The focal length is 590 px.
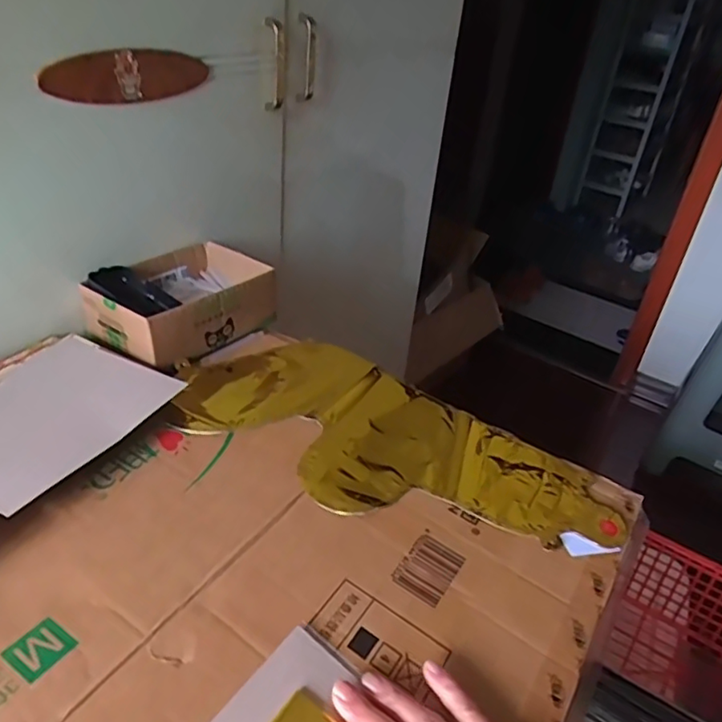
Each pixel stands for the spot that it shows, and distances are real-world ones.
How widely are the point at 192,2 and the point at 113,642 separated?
663 millimetres

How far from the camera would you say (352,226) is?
197.2cm

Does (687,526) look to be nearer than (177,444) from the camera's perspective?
No

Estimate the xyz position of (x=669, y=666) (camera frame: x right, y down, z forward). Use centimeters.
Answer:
(44.4, 43.9, 85.6)

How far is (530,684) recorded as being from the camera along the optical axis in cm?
40.6

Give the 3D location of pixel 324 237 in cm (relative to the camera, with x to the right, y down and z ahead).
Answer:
(-12.4, -42.0, 202.8)

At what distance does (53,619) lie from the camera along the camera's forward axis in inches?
15.66

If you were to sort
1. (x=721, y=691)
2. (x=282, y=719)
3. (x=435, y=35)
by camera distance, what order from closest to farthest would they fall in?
(x=282, y=719), (x=721, y=691), (x=435, y=35)

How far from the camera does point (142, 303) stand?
0.672 meters

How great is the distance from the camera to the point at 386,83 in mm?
1469

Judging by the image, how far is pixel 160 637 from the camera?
392mm

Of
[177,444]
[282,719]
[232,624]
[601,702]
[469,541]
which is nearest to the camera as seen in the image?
[282,719]

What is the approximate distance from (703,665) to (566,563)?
56.4 cm

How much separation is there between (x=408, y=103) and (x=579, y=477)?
1161 mm

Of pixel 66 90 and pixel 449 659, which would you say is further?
pixel 66 90

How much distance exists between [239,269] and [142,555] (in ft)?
1.303

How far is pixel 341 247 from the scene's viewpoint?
205.8 cm

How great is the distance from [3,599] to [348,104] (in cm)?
150.3

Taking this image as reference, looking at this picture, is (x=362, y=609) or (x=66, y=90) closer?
(x=362, y=609)

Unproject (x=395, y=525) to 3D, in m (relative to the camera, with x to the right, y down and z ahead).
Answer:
(0.028, 0.137, 0.494)

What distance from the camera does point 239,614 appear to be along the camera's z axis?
0.411 metres

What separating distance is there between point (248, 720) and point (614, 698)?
46.1 centimetres

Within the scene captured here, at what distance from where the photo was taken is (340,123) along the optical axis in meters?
1.675
